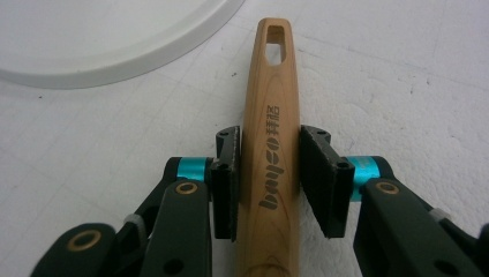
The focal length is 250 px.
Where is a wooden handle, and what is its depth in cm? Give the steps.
Pixel: (269, 133)
Opposite edges: (242, 147), (298, 148)
Size in the image = √((298 − 242)² + (148 − 147)²) = 56 px
True size ≈ 1.9 cm
Distance from the camera = focal length × true size / size in the image = 250 × 1.9 / 56 = 8.5 cm
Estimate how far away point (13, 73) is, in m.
0.131
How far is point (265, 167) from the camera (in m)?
0.079
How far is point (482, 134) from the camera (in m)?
0.111
